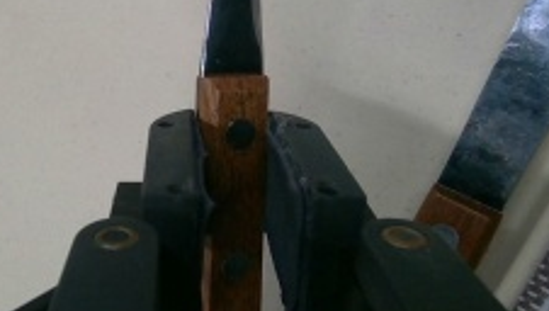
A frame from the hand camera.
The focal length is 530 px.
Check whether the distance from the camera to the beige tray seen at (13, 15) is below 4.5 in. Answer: No.
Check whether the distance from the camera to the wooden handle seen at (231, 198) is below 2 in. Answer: No.
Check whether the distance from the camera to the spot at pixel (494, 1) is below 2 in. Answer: No.
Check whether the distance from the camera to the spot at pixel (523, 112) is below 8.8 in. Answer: Yes.
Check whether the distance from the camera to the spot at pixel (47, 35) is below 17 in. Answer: Yes.
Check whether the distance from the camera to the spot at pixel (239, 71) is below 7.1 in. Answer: Yes.
